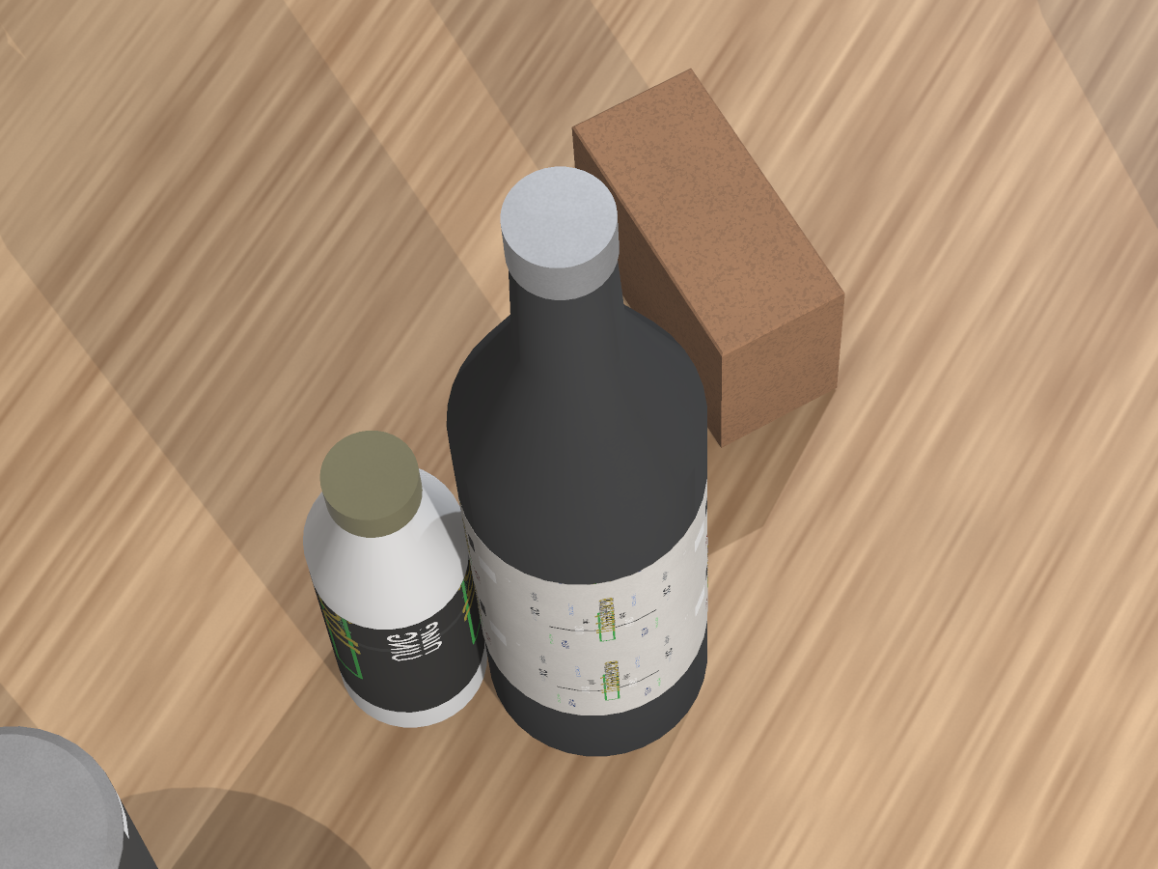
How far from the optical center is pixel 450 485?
106.0cm

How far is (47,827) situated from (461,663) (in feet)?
0.528

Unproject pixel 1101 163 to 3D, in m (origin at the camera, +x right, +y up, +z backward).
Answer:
(0.195, 0.101, -1.107)

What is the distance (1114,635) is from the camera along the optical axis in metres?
1.025

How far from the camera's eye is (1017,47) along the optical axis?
113.1 centimetres

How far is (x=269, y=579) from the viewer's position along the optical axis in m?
1.046

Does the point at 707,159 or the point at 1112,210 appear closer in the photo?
the point at 707,159

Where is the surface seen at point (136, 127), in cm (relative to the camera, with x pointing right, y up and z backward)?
(-16.9, 11.7, -113.0)

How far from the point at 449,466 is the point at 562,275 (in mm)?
314

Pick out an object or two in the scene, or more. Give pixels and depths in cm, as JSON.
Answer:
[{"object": "bottle", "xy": [395, 582], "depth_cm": 91.9}]

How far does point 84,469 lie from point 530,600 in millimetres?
239

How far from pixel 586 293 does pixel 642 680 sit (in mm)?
224

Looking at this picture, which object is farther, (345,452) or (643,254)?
(643,254)

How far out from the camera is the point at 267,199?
43.87 inches

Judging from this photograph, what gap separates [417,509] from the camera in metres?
0.905

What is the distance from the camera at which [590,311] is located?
0.778 m

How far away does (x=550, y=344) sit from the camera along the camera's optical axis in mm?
790

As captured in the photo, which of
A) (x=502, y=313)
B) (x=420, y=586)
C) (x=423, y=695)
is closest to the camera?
(x=420, y=586)
